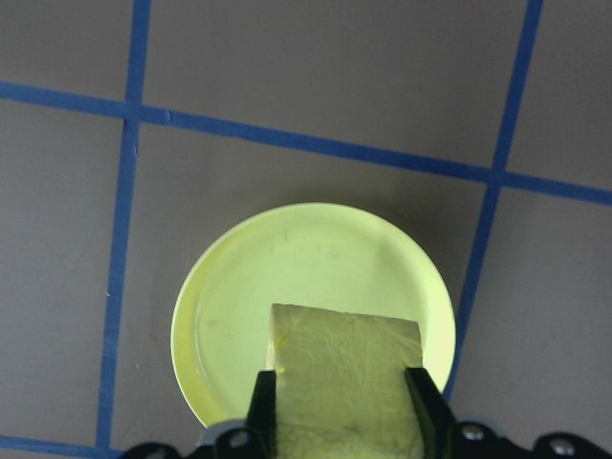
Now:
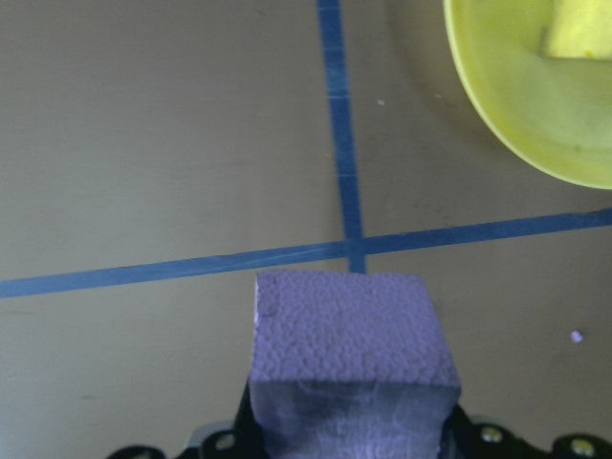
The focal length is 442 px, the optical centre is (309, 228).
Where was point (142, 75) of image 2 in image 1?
out of view
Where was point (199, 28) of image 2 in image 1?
[40, 293]
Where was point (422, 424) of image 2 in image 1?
moved
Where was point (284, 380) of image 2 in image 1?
moved
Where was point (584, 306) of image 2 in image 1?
out of view
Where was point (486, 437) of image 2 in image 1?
on the gripper
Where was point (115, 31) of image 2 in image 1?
out of view
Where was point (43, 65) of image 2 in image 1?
out of view
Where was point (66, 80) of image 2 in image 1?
out of view
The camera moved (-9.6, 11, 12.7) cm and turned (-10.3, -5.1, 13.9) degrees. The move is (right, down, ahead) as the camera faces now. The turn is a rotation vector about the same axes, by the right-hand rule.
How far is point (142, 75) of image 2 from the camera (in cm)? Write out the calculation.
Same point in image 1: out of view, so can't triangulate
Depth by eye ≈ 18.8 cm
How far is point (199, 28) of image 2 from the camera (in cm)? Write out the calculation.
Same point in image 1: (40, 293)
Lens distortion: small
Corrected for the turn = (40, 293) rotated by (10.3, 5.1, -13.9) degrees = (108, 266)
Disparity in y = 266 - 28 = 238 px
Pixels from centre = 266 - 228 = 38 px
Depth = (focal length · move down - pixels from centre · move ahead) / disparity = (442 · 11 - 38 · 12.7) / 238 = (4862 - 482.6) / 238 = 4379.4 / 238 = 18.4 cm
